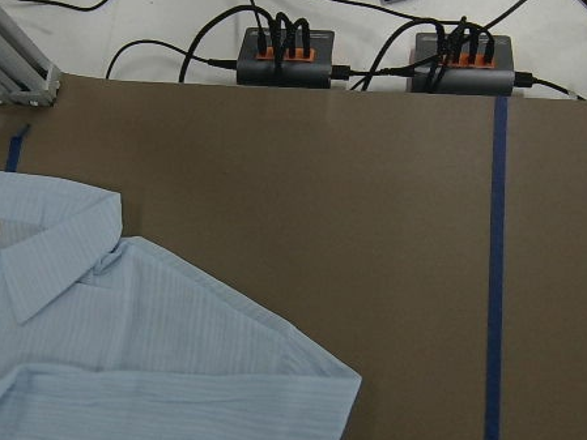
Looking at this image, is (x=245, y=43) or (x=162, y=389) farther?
(x=245, y=43)

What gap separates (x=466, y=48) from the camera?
57.7cm

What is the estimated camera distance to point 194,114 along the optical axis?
508 mm

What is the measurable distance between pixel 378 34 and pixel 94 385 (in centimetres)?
43.3

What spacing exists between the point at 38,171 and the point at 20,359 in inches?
6.05

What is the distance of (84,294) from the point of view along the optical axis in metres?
0.476

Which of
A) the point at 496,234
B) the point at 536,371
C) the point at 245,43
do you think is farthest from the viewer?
the point at 245,43

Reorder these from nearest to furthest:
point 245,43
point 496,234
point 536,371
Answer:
point 536,371, point 496,234, point 245,43

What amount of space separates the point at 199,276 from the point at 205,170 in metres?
0.087

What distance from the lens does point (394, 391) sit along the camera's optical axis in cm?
43.6

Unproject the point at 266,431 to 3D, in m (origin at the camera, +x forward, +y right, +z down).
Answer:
(0.435, -0.020, 0.151)

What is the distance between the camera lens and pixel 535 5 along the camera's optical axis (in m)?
0.621

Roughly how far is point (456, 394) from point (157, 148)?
30.2cm

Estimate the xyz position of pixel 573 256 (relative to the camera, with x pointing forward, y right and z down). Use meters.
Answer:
(0.449, 0.207, 0.027)

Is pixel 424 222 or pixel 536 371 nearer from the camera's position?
pixel 536 371

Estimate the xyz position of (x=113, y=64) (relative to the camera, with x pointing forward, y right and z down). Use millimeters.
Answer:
(647, -195, -168)

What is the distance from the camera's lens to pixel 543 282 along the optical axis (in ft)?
1.464

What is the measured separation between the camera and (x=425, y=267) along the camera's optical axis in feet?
1.500

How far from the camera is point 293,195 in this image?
481 millimetres

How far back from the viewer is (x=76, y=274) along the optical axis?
478 mm

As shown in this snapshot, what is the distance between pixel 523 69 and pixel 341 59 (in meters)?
0.183

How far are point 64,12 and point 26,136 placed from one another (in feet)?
0.751

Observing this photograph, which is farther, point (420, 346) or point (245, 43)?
point (245, 43)
